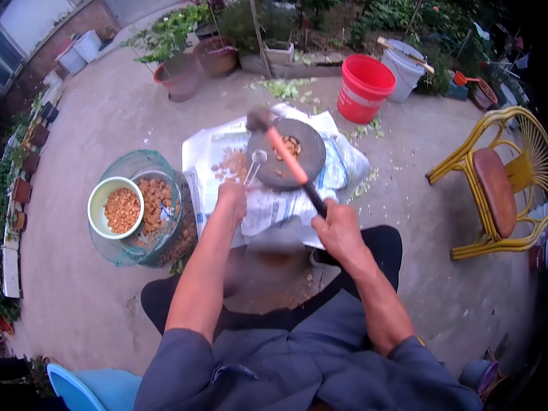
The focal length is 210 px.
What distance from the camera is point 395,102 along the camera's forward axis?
4.287 ft

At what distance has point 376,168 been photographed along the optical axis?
1127 mm

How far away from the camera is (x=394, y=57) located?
3.222 feet

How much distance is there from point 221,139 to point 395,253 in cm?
60.8

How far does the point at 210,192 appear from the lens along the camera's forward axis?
0.580 m

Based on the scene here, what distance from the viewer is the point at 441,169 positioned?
1.048 m

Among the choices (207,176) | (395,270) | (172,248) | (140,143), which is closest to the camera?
(395,270)

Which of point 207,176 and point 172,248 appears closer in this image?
point 207,176

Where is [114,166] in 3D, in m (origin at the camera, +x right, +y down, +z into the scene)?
(-0.604, -0.149, 0.630)

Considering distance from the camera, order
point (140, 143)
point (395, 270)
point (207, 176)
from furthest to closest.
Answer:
point (140, 143) → point (207, 176) → point (395, 270)

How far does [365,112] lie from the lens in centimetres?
109.4

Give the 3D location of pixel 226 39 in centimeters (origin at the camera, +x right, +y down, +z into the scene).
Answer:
(-29.5, -112.9, 108.7)

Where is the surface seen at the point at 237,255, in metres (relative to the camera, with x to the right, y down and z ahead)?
(-0.144, 0.202, 0.831)

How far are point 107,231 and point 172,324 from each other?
1.950 feet

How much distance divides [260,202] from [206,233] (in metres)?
0.213

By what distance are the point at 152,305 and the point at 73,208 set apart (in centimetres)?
137.5

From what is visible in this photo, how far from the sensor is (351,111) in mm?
1117

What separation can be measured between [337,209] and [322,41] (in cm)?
168.7

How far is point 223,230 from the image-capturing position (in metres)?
0.388

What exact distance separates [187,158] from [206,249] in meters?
0.389

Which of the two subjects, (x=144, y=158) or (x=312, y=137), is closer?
(x=312, y=137)

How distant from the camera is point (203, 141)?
0.640 metres
